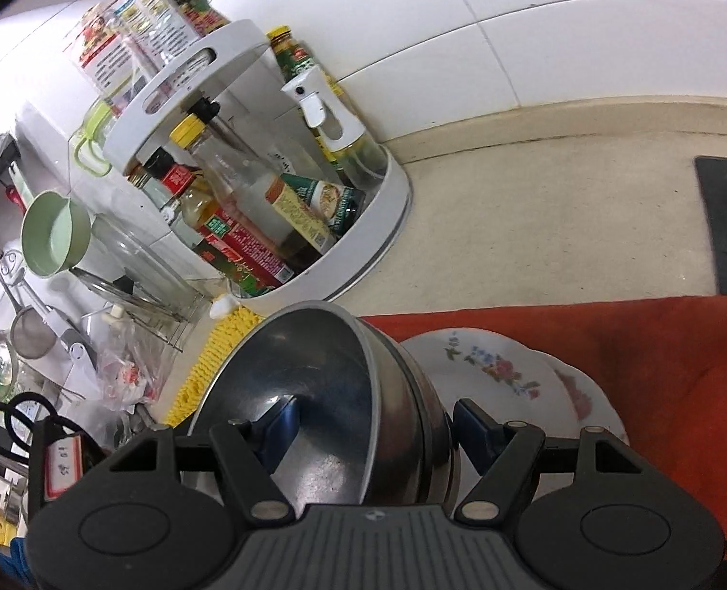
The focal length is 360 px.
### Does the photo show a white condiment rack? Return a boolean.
True

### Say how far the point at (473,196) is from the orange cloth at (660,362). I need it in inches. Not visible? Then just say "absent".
11.1 in

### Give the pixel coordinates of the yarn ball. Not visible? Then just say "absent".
absent

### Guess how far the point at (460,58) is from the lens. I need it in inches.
14.3 in

